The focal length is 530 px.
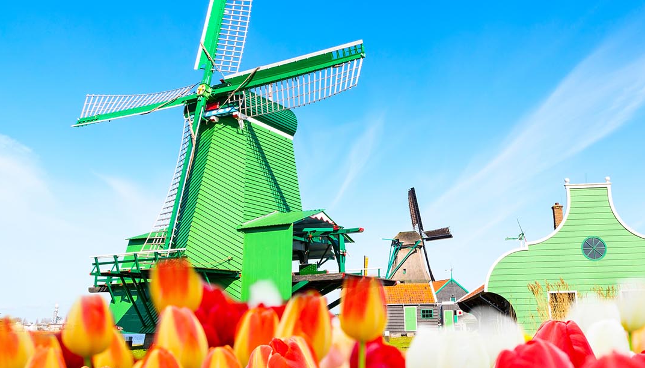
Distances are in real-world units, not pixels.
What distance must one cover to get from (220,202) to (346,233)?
3.77m

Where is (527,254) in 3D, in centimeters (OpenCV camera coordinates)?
(523, 181, 1341)

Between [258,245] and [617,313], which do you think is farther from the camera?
[258,245]

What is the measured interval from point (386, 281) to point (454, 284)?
1872 centimetres

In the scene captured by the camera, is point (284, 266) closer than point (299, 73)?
Yes

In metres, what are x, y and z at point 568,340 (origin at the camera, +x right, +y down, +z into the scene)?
(0.25, 0.16, 0.54)

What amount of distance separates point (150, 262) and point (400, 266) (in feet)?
53.8

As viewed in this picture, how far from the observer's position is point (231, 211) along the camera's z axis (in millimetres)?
15492

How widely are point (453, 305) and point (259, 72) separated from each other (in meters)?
17.1

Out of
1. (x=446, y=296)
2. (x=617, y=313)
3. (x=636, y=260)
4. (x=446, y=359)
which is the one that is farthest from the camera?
(x=446, y=296)

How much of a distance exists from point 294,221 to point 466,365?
1329 cm

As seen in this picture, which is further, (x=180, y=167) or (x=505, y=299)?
(x=180, y=167)

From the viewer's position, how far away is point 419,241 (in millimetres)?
28742

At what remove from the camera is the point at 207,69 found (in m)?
19.0

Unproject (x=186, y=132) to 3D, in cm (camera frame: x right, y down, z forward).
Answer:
(-456, -174, 1808)

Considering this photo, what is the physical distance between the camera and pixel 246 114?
17.0m

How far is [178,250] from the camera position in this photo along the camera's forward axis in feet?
48.2

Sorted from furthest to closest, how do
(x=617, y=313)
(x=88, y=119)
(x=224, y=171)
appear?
1. (x=88, y=119)
2. (x=224, y=171)
3. (x=617, y=313)

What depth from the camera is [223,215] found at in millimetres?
15471

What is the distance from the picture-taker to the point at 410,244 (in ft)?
93.9

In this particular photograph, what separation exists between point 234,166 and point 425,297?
48.4 ft

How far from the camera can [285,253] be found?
13814 millimetres

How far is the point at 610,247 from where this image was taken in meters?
13.1
